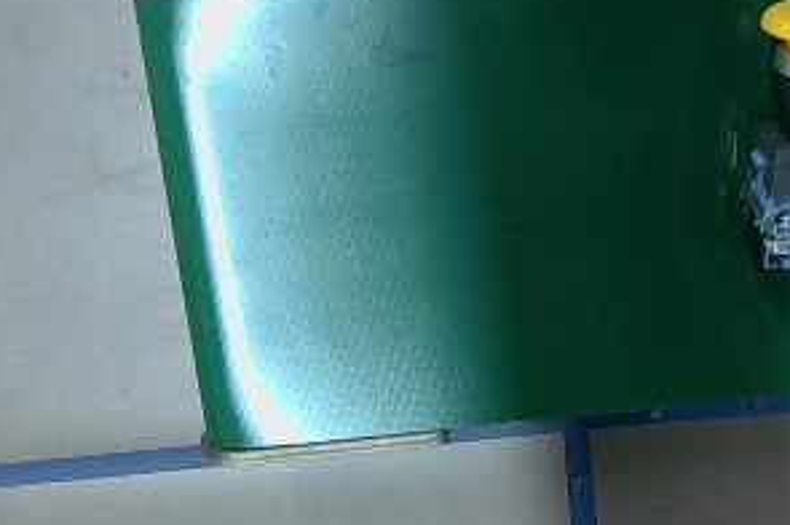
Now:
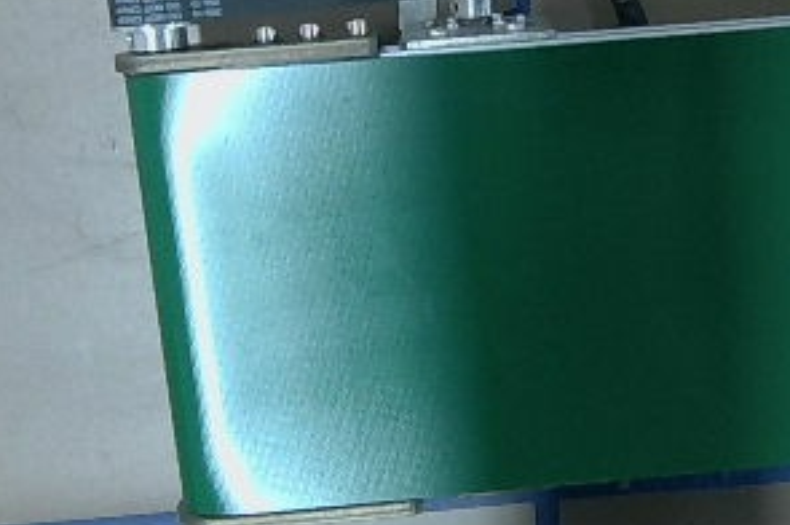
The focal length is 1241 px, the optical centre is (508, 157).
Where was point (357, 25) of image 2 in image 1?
out of view
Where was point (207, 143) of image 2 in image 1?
[220, 64]
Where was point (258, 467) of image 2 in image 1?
[283, 399]
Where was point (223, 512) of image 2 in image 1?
[248, 445]
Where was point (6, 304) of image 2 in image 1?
[20, 237]
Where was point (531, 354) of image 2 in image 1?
[559, 280]
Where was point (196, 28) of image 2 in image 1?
out of view
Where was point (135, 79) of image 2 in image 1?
out of view
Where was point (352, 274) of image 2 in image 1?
[373, 199]
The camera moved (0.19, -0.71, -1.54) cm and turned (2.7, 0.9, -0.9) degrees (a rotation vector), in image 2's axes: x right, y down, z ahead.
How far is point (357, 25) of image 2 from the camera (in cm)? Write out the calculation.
Match in image 1: out of view, so can't triangulate
Depth ≈ 38.7 cm
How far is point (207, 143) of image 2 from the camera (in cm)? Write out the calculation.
Match in image 1: (220, 64)
Lens distortion: small
Without the rotation = (220, 64) rotated by (-2.7, -0.9, 0.9) degrees = (201, 118)
Shift in y = 118 − 143 = -25 px
Pixels from centre = 118 − 157 = -39 px
Depth = (focal length × move down − pixels from centre × move ahead) ÷ shift = (1241 × (-0.71) − (-39) × (-1.54)) ÷ (-25) = (-881.11 − 60.06) ÷ (-25) = -941.17 ÷ (-25) = 37.6 cm
